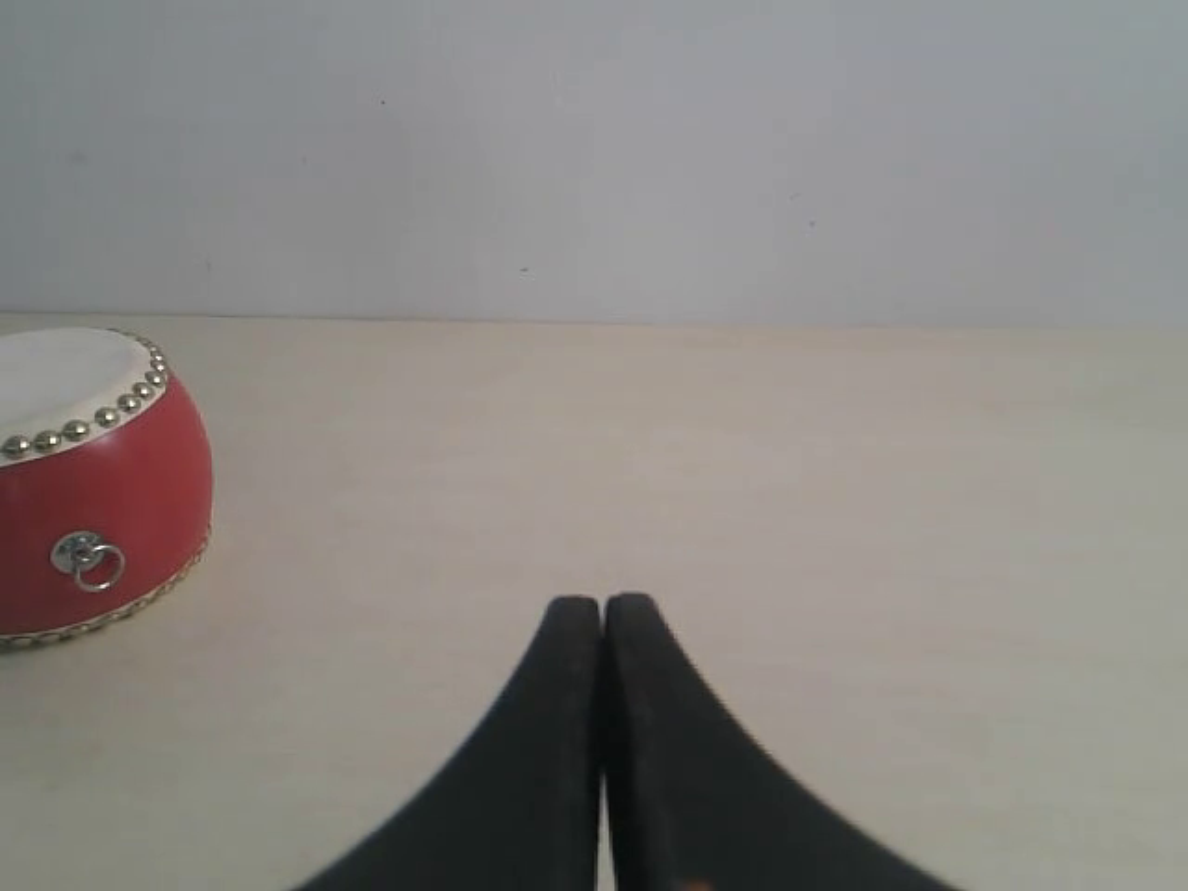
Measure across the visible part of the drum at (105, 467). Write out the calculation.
Physical span ≈ 13.5 cm
Edges: (105, 331), (105, 624)
Apparent span = 624 − 331 = 293 px
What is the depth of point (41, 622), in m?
0.388
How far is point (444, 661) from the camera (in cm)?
39.3
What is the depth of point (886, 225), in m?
0.652
